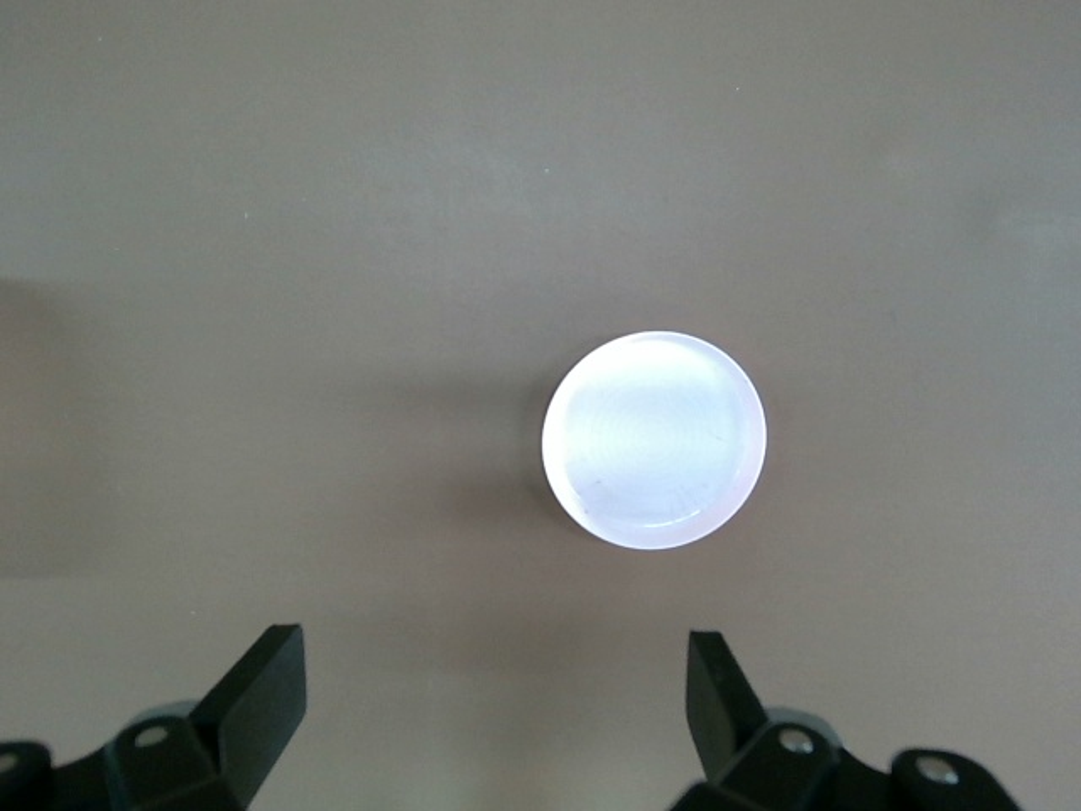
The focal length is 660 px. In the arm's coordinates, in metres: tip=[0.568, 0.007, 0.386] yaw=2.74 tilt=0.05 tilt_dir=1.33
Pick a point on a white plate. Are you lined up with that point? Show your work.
White plate: at (654, 423)
Spot straight below the gripper: (523, 403)
Error right in the picture ≈ 0.111 m
Error up in the picture ≈ -0.017 m
Picture right, in the arm's axes = (cos(yaw), sin(yaw)) = (cos(2.74), sin(2.74)) = (-0.920, 0.391)
Picture up, in the arm's axes = (-sin(yaw), cos(yaw)) = (-0.391, -0.920)
Move = error right · picture right + error up · picture up = 0.111 · (-0.920, 0.391) + (-0.017) · (-0.391, -0.920) = (-0.095, 0.059) m
Goal = tip + move = (0.568, 0.007) + (-0.095, 0.059) = (0.473, 0.066) m
Distance to move = √((-0.095)² + 0.059²) = 0.112 m
Lined up (within 0.02 m)? 0.112 ≥ 0.02, so no
